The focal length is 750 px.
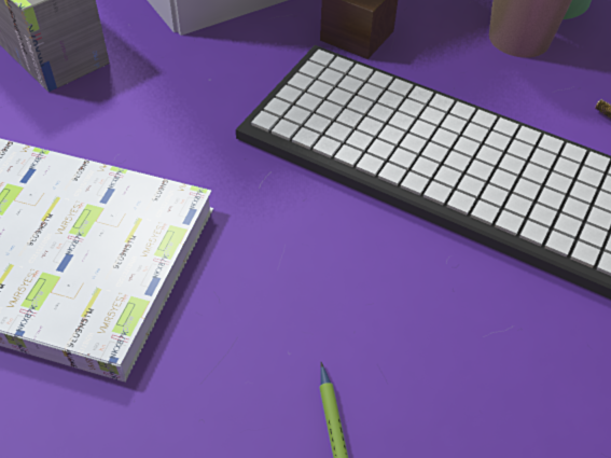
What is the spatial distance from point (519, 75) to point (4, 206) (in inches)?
17.66

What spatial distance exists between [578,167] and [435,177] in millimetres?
113

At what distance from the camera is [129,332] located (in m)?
0.47

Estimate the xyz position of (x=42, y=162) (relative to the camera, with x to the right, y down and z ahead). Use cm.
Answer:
(-19.7, -5.0, 56.6)

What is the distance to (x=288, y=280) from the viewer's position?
1.729ft

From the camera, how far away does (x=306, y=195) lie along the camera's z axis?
579 mm

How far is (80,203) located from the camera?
1.775 ft

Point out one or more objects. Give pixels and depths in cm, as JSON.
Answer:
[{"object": "block", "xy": [359, 12], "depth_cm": 65.7}, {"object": "pen", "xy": [339, 454], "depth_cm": 43.7}, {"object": "box", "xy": [31, 3], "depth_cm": 59.0}]

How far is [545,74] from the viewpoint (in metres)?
0.68

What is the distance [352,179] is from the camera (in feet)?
1.89

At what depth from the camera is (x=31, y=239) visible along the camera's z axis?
51.9 centimetres

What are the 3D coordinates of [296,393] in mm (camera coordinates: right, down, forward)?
(-5, 104, 471)

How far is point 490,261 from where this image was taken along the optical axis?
54.2 cm
